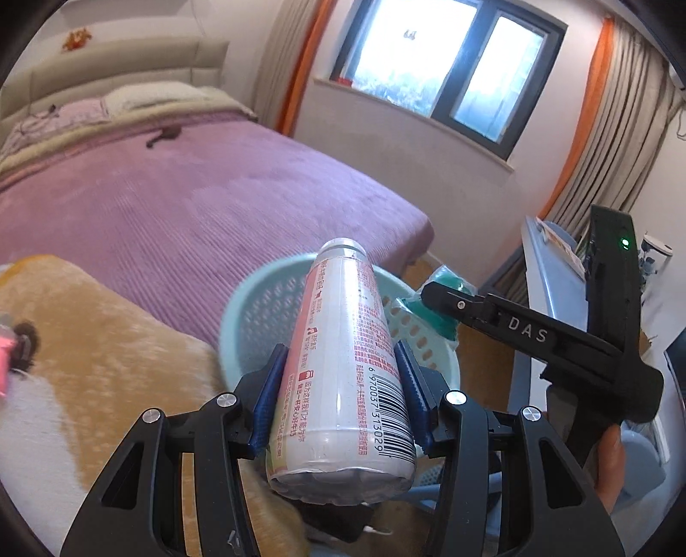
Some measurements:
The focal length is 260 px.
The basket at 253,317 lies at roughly 10.3 inches from the camera.
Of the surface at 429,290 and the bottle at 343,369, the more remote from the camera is the surface at 429,290.
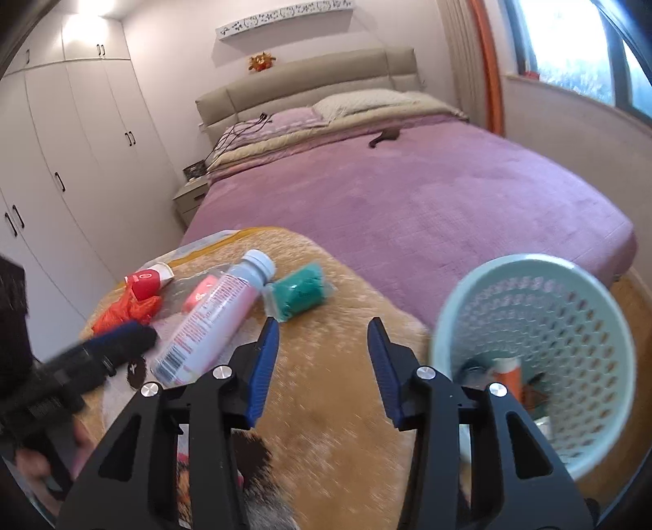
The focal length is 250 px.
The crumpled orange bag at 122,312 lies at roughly 9.6 inches from the camera.
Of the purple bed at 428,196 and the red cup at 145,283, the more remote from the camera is the purple bed.
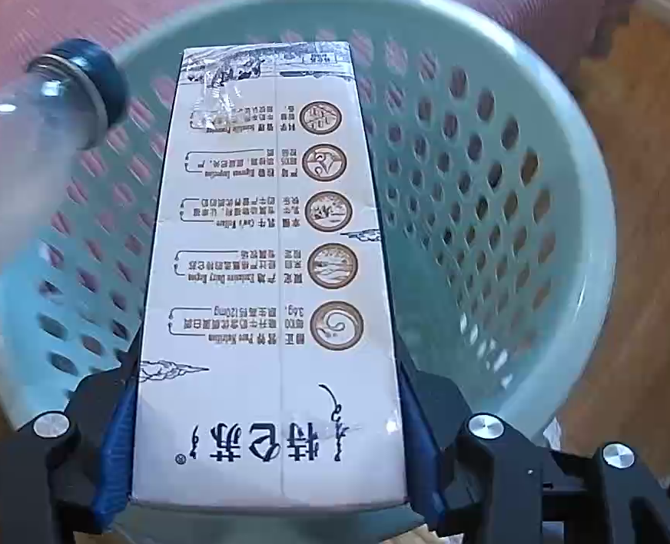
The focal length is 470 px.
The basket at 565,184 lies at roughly 6.5 inches from the camera.
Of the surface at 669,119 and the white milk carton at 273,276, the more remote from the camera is the surface at 669,119.
